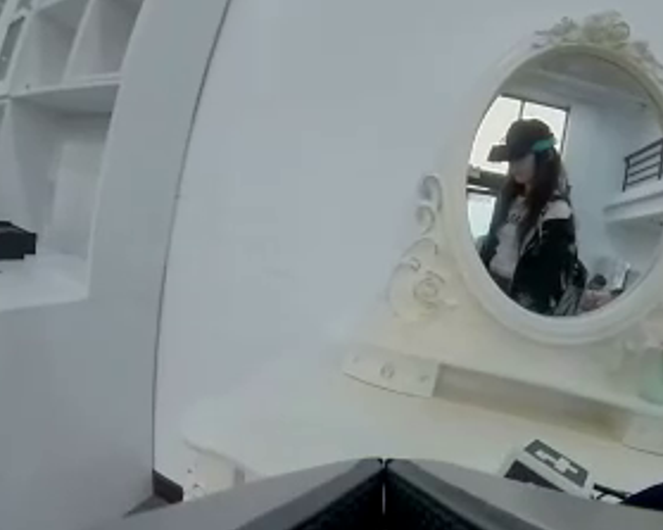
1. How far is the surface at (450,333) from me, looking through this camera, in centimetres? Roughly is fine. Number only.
68
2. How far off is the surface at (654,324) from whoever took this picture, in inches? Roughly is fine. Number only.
21
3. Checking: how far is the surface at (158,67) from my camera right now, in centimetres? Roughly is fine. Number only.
81
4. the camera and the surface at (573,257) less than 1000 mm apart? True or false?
True.
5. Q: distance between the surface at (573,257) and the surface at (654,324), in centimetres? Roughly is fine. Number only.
22
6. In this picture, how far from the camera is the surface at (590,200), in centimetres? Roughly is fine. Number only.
61
